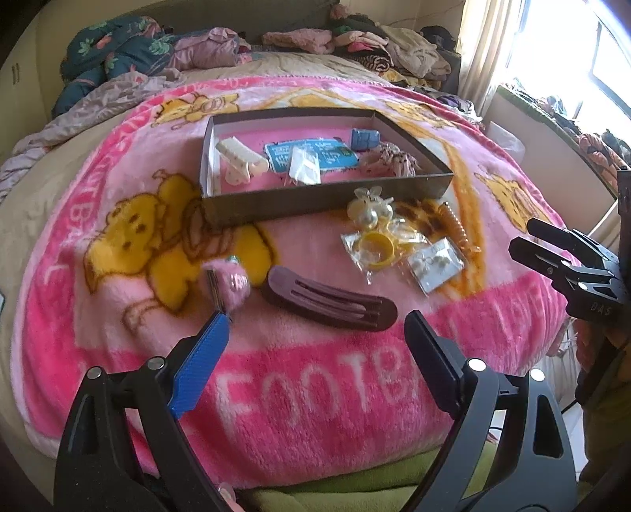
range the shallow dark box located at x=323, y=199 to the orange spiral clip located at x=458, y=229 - 16 cm.
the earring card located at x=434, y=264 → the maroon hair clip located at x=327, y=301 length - 12 cm.
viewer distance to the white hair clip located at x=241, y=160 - 23 cm.
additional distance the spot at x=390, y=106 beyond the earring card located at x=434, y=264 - 33 cm.
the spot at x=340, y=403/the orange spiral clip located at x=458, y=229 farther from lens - The orange spiral clip located at x=458, y=229.
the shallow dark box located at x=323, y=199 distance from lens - 23 cm.
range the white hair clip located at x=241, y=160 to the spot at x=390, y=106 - 52 cm.
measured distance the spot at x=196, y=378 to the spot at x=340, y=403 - 12 cm.
